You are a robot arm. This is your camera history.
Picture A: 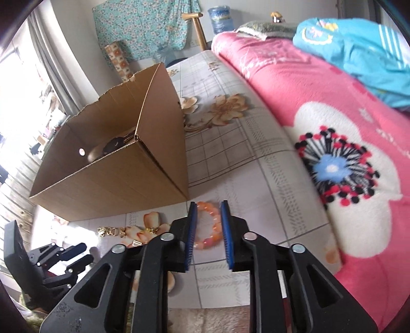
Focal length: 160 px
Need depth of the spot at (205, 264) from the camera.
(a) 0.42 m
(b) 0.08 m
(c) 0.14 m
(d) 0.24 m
(c) 0.14 m
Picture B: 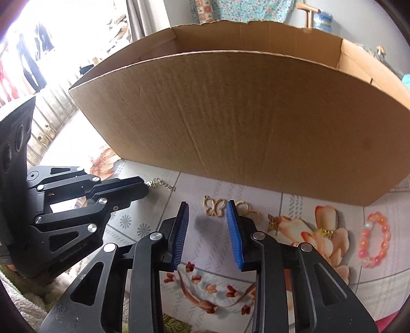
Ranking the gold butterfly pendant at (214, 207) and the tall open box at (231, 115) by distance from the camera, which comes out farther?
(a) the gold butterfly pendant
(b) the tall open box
(a) the gold butterfly pendant
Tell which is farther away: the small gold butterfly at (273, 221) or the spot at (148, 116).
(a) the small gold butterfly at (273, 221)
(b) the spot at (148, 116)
(a) the small gold butterfly at (273, 221)
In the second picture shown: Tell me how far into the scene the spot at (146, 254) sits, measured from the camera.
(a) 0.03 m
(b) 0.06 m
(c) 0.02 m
(b) 0.06 m
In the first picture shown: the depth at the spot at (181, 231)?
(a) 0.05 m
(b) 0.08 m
(b) 0.08 m
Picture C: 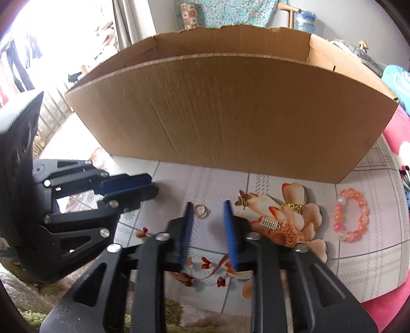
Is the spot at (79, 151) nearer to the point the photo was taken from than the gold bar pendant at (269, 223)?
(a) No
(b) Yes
(a) No
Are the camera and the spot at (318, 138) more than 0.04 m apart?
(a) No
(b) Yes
(b) Yes
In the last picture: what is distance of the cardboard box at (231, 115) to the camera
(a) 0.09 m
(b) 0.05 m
(a) 0.09 m
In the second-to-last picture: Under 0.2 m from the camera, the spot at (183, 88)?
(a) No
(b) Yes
(b) Yes
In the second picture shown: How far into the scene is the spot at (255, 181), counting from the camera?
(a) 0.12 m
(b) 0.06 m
(a) 0.12 m
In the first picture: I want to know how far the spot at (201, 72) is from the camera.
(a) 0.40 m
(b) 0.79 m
(a) 0.40 m
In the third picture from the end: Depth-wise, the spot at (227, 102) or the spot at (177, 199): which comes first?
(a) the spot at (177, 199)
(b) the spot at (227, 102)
(a) the spot at (177, 199)
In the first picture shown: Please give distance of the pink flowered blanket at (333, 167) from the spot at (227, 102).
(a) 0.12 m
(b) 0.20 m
(b) 0.20 m
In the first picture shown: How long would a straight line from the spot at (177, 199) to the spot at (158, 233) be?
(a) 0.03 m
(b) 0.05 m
(b) 0.05 m
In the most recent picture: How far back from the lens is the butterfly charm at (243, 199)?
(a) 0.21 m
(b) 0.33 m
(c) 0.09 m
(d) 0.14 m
(d) 0.14 m
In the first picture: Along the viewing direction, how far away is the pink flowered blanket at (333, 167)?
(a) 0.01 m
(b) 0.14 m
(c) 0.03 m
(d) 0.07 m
(b) 0.14 m
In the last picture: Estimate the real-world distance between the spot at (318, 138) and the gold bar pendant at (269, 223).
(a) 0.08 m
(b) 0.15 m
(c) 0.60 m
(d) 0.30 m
(a) 0.08 m
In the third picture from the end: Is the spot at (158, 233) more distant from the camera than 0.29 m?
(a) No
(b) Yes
(a) No
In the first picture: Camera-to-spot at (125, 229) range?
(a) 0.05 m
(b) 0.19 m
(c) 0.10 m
(b) 0.19 m
